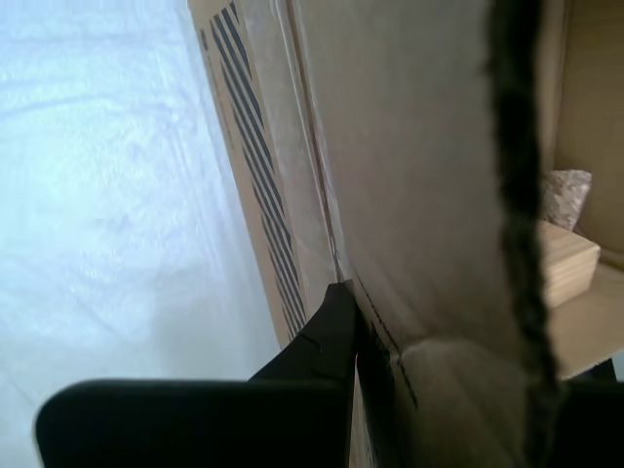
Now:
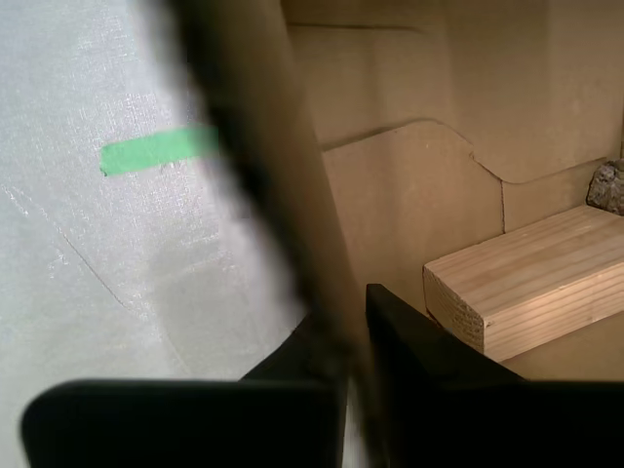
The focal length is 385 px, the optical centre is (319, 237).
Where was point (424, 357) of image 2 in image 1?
on the gripper
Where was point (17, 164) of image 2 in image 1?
out of view
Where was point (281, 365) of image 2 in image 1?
on the gripper
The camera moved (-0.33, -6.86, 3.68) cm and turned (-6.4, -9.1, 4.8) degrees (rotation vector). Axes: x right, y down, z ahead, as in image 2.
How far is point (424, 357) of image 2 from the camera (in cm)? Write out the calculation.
In image 1: it moves with the camera, so can't triangulate
Depth: about 6.4 cm
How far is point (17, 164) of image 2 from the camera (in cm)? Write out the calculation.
In image 1: out of view, so can't triangulate
Depth: about 20.3 cm
